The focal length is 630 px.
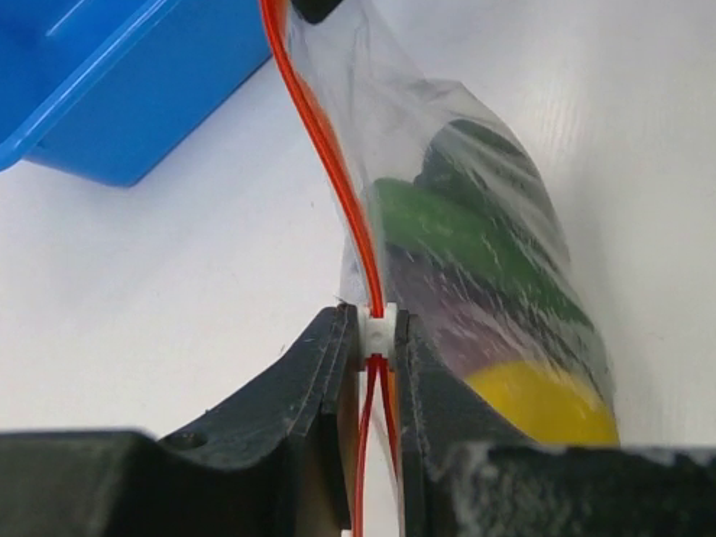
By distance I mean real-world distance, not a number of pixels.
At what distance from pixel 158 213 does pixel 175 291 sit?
0.075 metres

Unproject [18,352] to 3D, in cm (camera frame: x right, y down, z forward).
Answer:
(-28.7, 7.1, 54.9)

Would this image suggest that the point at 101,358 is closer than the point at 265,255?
No

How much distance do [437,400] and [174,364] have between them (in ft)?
1.372

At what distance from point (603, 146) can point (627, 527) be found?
15.60 inches

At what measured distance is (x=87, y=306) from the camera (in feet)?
1.747

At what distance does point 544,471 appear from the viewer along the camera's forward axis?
0.032m

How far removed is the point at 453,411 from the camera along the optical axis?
8.6cm

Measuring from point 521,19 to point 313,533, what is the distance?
0.430 meters

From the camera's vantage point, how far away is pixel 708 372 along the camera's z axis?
33.0cm

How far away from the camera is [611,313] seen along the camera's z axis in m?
0.359

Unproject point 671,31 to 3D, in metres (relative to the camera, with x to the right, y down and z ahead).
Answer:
(0.205, -0.155, 0.391)

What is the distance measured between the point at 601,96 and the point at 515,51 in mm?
72

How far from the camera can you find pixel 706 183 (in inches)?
14.05

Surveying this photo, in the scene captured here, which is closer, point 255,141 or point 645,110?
point 645,110

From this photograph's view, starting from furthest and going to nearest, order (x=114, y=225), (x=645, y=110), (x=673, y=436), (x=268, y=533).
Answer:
(x=114, y=225)
(x=645, y=110)
(x=673, y=436)
(x=268, y=533)

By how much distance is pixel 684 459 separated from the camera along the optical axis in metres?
0.032

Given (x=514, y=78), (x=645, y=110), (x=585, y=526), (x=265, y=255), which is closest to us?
(x=585, y=526)

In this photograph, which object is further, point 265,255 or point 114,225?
point 114,225

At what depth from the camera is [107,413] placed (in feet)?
1.613

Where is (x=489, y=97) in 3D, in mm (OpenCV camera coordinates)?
(93, -120, 432)

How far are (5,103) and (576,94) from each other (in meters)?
0.448

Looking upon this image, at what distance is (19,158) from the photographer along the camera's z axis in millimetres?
434
